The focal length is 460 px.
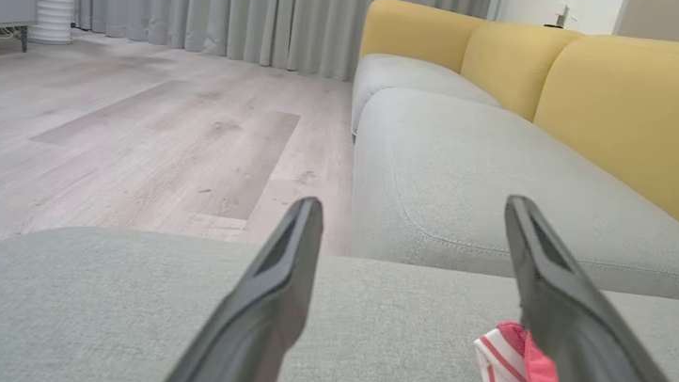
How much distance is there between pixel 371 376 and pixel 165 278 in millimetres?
173

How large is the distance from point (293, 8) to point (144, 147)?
2.215 meters

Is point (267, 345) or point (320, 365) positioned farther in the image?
point (320, 365)

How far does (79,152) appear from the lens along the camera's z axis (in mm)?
1468

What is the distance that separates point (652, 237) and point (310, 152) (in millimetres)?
1350

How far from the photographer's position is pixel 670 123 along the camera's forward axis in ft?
2.846

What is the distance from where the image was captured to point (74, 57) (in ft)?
8.689

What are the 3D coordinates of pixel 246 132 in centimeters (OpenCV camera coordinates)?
(-37.0, -24.1, 194.2)

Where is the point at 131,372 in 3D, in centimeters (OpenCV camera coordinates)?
(-11.0, 9.6, 26.3)

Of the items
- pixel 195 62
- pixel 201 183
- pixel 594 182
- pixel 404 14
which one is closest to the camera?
pixel 594 182

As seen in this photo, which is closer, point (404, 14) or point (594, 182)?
point (594, 182)

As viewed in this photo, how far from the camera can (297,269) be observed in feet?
0.276

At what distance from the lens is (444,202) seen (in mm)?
636

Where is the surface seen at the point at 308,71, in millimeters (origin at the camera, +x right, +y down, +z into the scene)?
(-230, -921, 3597)

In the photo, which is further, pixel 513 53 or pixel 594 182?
pixel 513 53

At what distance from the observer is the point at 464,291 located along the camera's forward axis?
39.0 cm

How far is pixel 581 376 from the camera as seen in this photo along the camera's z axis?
0.213ft

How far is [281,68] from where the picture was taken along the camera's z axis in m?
3.592

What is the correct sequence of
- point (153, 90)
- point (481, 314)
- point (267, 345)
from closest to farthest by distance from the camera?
1. point (267, 345)
2. point (481, 314)
3. point (153, 90)

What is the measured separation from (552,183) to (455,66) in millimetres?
2094

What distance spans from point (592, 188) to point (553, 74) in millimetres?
848

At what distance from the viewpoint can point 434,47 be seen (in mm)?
2671

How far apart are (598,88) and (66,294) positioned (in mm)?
1275
